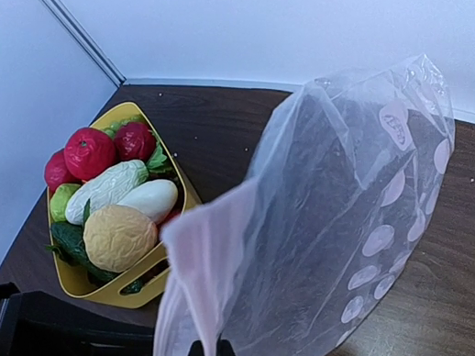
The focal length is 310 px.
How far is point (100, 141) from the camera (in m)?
0.39
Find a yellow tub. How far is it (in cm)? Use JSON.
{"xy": [73, 281], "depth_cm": 37.2}
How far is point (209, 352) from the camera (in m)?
0.08
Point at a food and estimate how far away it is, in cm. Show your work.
Position in the image: (120, 235)
Edge pixels: (93, 213), (139, 259)
Span in pixels = √((139 - 93)² + (259 - 213)²) = 65 px
True span ≈ 6.8 cm
Distance = focal length × true span / span in pixels = 310 × 6.8 / 65 = 32.4 cm
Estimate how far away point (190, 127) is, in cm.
58.2
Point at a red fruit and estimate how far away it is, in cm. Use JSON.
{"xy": [90, 150], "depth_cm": 38.7}
